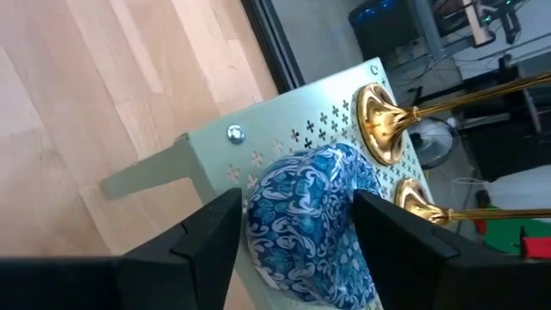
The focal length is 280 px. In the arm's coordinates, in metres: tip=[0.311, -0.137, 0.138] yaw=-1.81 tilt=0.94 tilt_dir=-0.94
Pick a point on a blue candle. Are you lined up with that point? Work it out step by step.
Blue candle: pixel (309, 216)
Spot straight below the gripper: (301, 200)
Offset right in the picture ≈ -0.010 m (as if seen from straight overhead; perspective puts the point's pixel right of the landing spot)
Offset up in the picture ≈ -0.008 m
Picture right, in the arm's axes = (cos(yaw), sin(yaw)) = (cos(-1.81), sin(-1.81)) = (-0.237, -0.972)
Picture up, in the arm's axes = (-sin(yaw), cos(yaw)) = (0.972, -0.237)
Move = offset right × picture right + offset up × picture up = -0.010 × (-0.237, -0.972) + (-0.008) × (0.972, -0.237) = (-0.005, 0.012) m
Goal = tip + move = (0.311, -0.137) + (-0.005, 0.012) = (0.306, -0.125) m
Distance to move = √((-0.005)² + 0.012²) = 0.013 m
Lined up (within 0.02 m)? 0.013 < 0.02, so yes
